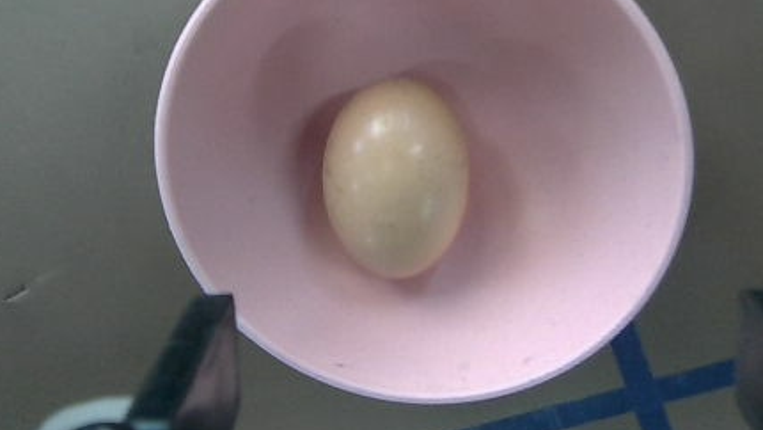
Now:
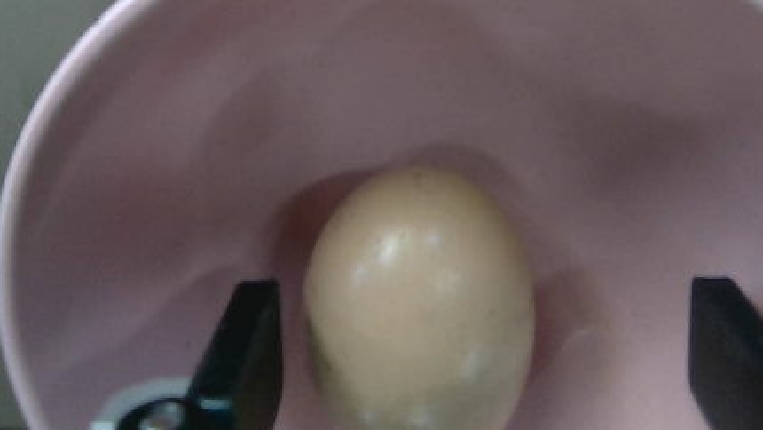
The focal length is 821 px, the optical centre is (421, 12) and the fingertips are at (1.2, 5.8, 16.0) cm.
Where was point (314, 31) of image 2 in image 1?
out of view
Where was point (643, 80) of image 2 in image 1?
[535, 27]
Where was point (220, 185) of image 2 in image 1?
[274, 99]
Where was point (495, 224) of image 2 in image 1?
[444, 110]
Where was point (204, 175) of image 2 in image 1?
[266, 90]
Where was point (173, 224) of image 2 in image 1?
[246, 121]
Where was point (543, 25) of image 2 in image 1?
out of view
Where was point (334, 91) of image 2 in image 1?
[345, 37]
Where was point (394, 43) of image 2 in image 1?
[383, 5]
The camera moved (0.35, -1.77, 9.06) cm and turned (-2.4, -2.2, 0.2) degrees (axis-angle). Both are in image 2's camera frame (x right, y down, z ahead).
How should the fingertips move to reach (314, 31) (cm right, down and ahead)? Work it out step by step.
Match in image 1: out of view, so can't triangulate
Depth by eye ~ 15.1 cm
Right of the camera = (x - centre x) * depth / focal length = (314 - 421) * 15.1 / 821 = -2.0 cm
Down from the camera = (y - centre y) * depth / focal length = (31 - 12) * 15.1 / 821 = 0.3 cm
From the fingertips = (right, down, depth) - fingertips = (-2.0, 0.3, 15.1) - (1.2, 5.8, 16.0) = (-3.2, -5.5, -0.9) cm
Would closing now pinch that exact spot? no
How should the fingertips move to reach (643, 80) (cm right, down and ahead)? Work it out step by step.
Match in image 1: (535, 27)
Lens distortion: small
Without the rotation = (535, 27) rotated by (2.4, 2.2, -0.2) degrees = (567, -8)
Disparity in y = -8 - 80 = -88 px
Pixels from centre = -8 - 12 = -20 px
Depth = (focal length * move down - pixels from centre * move ahead) / disparity = (821 * (-1.77) - (-20) * 9.06) / (-88) = (-1453.17 - (-181.2)) / (-88) = -1271.97 / (-88) = 14.5 cm
Right of the camera = (x - centre x) * depth / focal length = (643 - 421) * 14.5 / 821 = 3.9 cm
Down from the camera = (y - centre y) * depth / focal length = (80 - 12) * 14.5 / 821 = 1.2 cm
From the fingertips = (right, down, depth) - fingertips = (3.9, 1.2, 14.5) - (1.2, 5.8, 16.0) = (2.7, -4.6, -1.5) cm
Would closing now pinch that exact spot? no
